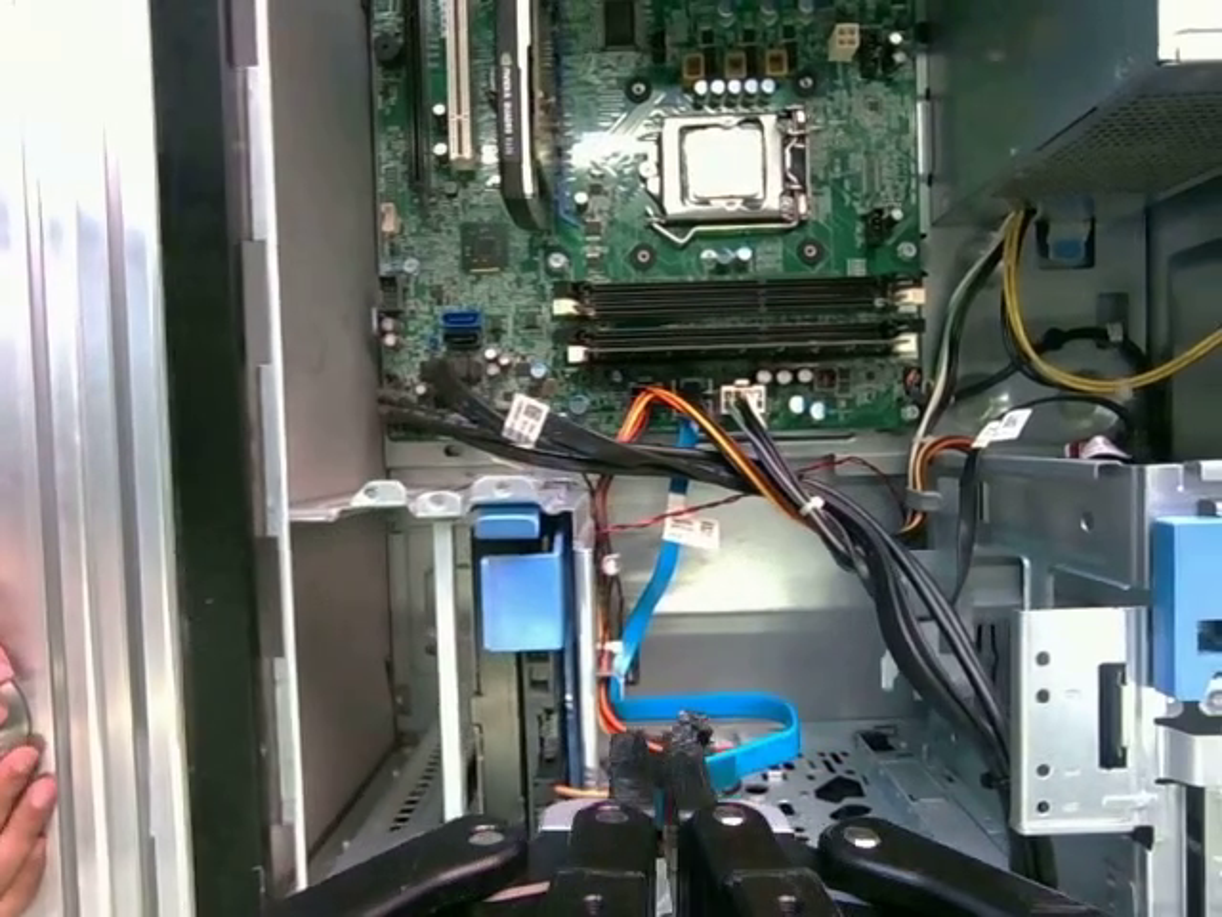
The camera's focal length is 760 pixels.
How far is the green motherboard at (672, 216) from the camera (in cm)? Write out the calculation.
Real span ≈ 24.1 cm
Edge pixels: (380, 216), (919, 216)
Span in pixels = 919 − 380 = 539 px
Distance from the camera = focal length × real span / span in pixels = 760 × 24.1 / 539 = 34.0 cm
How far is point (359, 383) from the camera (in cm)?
31.7
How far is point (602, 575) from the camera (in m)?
0.284
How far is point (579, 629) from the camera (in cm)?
21.6
